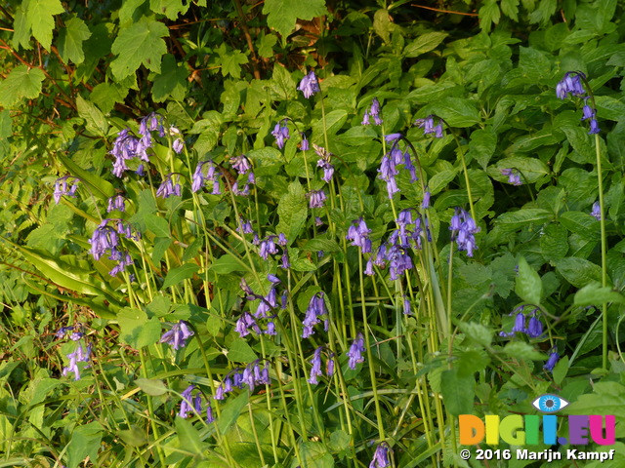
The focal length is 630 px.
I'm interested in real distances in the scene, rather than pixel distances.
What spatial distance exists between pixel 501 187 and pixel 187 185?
1691mm

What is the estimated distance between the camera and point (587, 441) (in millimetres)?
1731

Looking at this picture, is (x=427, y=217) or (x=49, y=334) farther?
(x=49, y=334)

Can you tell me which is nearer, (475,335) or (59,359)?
(475,335)

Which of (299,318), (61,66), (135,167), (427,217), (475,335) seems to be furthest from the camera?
(61,66)

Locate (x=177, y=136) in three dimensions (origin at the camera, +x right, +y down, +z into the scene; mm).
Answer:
(-726, -527, 3375)

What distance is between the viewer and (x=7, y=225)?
13.8ft

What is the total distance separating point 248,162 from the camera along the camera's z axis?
2.61m

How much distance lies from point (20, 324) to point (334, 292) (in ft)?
7.55

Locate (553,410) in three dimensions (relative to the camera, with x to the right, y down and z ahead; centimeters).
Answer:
(66, 49, 173)

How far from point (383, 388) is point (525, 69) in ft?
5.05

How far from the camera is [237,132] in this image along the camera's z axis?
135 inches

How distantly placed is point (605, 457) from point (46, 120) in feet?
12.7

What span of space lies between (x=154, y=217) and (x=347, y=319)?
94cm

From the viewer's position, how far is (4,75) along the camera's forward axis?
178 inches

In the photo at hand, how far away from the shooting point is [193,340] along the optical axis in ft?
8.37

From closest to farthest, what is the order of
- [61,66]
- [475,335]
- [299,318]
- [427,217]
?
[475,335] → [427,217] → [299,318] → [61,66]

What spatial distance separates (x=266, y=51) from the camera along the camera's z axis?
3602 millimetres

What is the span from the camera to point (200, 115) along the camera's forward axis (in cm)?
411

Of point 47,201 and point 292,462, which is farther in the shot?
point 47,201

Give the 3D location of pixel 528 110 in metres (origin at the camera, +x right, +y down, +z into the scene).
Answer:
(1.00, -0.57, 2.90)

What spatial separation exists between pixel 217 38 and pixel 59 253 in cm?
160

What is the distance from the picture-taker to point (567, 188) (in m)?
2.46
